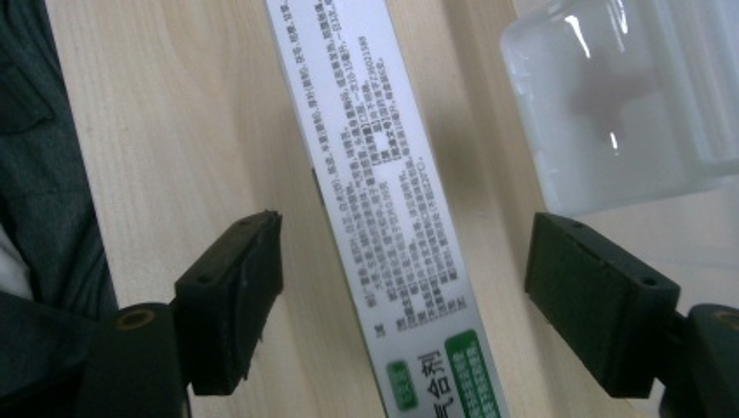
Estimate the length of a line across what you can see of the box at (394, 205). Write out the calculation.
Physical size ≈ 2.6 cm
Opposite edges: (332, 224), (442, 192)
Apparent size = √((442 - 332)² + (224 - 192)²) = 115 px
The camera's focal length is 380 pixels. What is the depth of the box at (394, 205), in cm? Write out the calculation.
Depth = focal length × physical size / apparent size = 380 × 2.6 / 115 = 8.6 cm
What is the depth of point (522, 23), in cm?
12.4
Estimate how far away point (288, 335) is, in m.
0.175
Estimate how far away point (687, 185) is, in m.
0.102
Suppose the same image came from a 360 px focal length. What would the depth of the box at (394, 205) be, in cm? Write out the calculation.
Depth = focal length × physical size / apparent size = 360 × 2.6 / 115 = 8.1 cm
